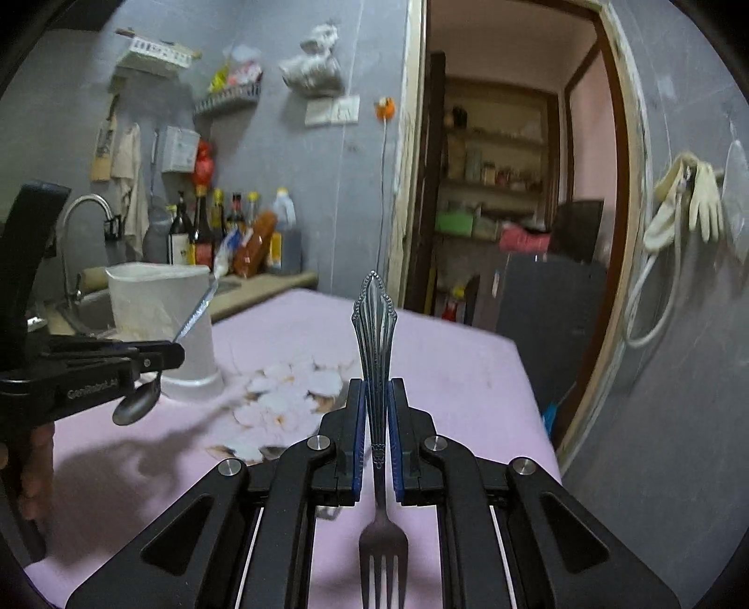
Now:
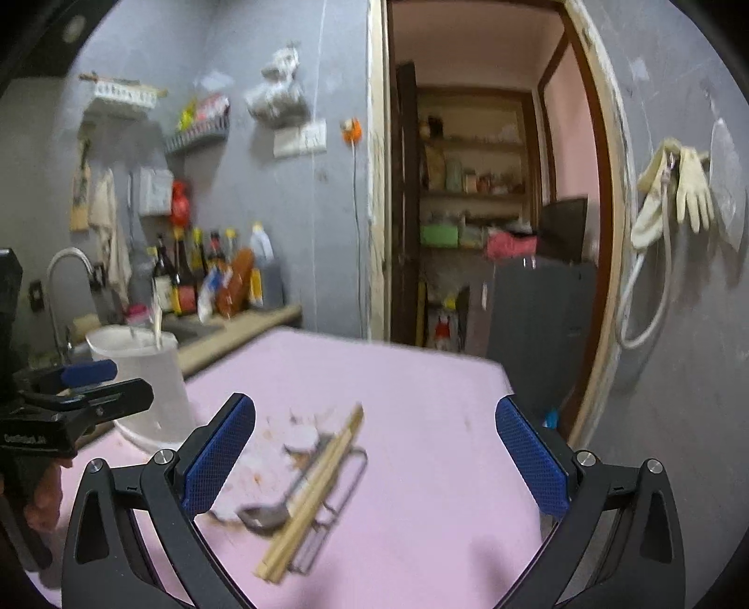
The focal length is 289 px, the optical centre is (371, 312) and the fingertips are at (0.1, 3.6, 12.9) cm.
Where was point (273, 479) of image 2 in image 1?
[296, 421]
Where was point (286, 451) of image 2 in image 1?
[310, 395]
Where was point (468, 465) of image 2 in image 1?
[493, 419]
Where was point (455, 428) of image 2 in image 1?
[477, 386]
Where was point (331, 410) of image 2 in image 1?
[354, 361]
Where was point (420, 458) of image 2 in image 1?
[446, 409]
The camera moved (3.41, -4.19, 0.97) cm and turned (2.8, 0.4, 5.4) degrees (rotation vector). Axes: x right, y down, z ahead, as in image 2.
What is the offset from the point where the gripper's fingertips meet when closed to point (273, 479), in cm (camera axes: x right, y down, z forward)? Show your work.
Match in image 1: (296, 421)
Lens distortion: too large to triangulate
Estimated depth ~ 23.0 cm
Right of the camera ~ -9.4 cm
Down from the camera ~ 15.9 cm
From the fingertips = (right, down, depth) - fingertips = (-9.4, 15.9, 23.0) - (0.1, 3.6, 12.9) = (-9.5, 12.3, 10.1) cm
Between the fingers? no
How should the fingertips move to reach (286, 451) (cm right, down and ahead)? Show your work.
Match in image 1: (310, 395)
Lens distortion: too large to triangulate
Estimated depth ~ 27.0 cm
Right of the camera ~ -9.0 cm
Down from the camera ~ 14.7 cm
From the fingertips = (right, down, depth) - fingertips = (-9.0, 14.7, 27.0) - (0.1, 3.6, 12.9) = (-9.1, 11.1, 14.1) cm
Between the fingers? no
